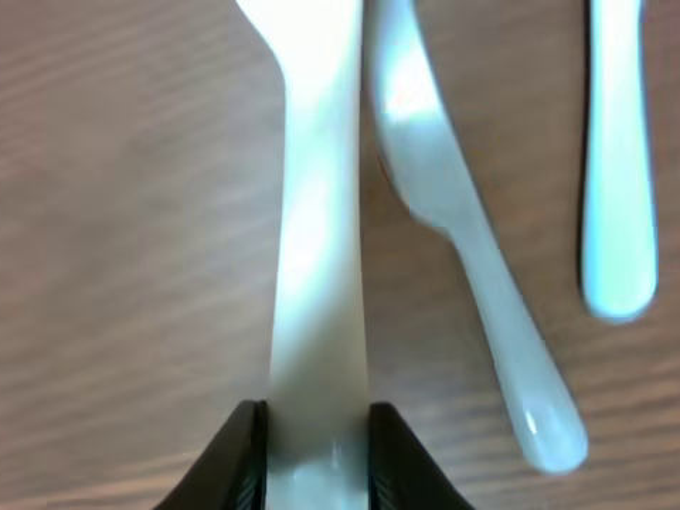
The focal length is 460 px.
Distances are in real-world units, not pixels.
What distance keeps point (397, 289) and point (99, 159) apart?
0.111 metres

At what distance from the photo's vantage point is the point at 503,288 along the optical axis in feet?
0.512

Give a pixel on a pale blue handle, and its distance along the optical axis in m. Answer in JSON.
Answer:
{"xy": [615, 169], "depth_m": 0.143}

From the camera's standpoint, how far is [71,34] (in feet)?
0.471

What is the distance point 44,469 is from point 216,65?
0.174 m

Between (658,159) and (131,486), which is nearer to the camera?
(658,159)

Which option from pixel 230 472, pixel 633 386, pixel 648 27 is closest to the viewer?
pixel 230 472

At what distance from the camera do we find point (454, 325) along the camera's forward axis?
0.161 meters

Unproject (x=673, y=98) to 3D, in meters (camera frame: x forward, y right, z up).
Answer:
(0.142, 0.100, 0.047)

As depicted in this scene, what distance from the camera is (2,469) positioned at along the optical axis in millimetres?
182

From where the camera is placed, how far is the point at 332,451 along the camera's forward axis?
97 mm

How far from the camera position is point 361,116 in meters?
0.145

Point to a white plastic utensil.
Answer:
(319, 269)

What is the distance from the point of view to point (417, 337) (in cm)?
16.2

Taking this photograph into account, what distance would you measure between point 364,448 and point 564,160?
10.8 cm

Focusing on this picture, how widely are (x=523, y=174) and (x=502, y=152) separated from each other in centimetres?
1.0

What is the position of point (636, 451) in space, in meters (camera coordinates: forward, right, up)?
(0.169, 0.105, -0.070)

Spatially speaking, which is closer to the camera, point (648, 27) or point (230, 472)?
point (230, 472)

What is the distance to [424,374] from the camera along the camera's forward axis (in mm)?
165
